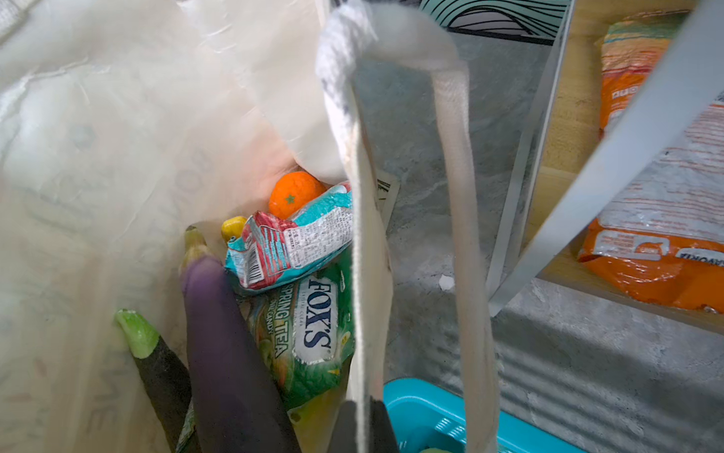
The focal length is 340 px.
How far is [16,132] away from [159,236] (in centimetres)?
9.8

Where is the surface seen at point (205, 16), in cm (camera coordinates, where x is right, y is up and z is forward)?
(-7.0, 8.7, 15.0)

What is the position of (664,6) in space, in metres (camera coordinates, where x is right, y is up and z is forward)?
(0.191, 0.131, 0.214)

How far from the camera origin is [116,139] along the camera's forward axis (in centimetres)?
19.4

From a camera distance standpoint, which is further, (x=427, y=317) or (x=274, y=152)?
(x=427, y=317)

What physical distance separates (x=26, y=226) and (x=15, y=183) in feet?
0.079

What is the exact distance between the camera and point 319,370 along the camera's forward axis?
208 millimetres

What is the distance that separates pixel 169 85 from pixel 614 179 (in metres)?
0.214

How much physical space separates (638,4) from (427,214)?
0.224 metres

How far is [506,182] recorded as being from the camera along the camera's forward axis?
370mm

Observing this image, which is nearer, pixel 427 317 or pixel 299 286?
pixel 299 286

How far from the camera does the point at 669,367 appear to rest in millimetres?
288

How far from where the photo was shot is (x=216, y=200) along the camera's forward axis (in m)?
0.251

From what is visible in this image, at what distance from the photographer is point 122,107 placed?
0.188 m

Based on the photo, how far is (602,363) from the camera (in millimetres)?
298

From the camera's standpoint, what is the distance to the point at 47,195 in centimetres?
17.7
